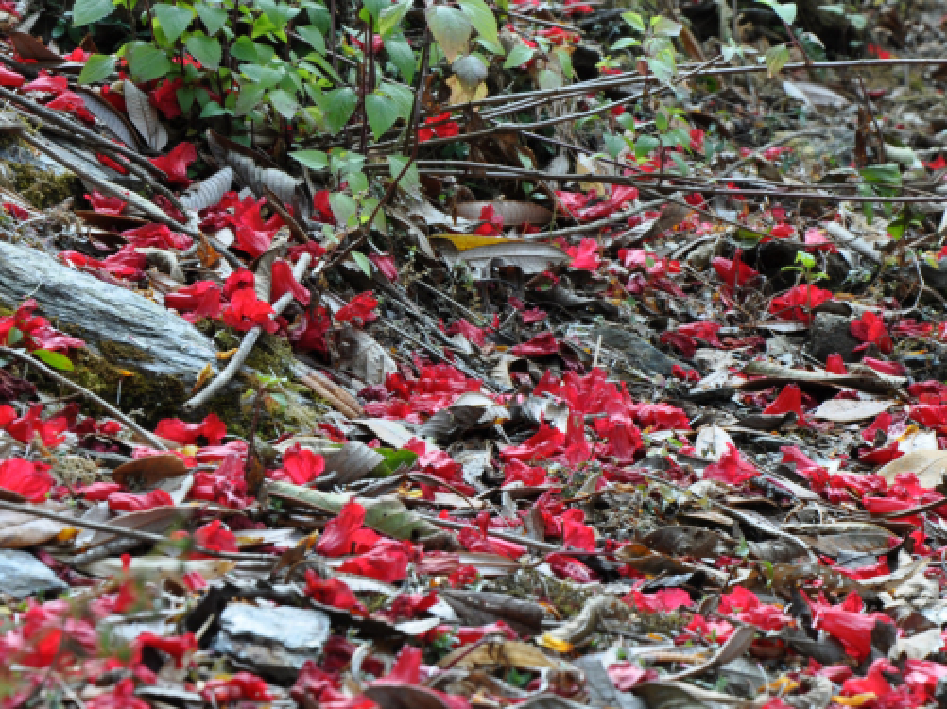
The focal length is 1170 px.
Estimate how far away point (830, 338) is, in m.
3.369
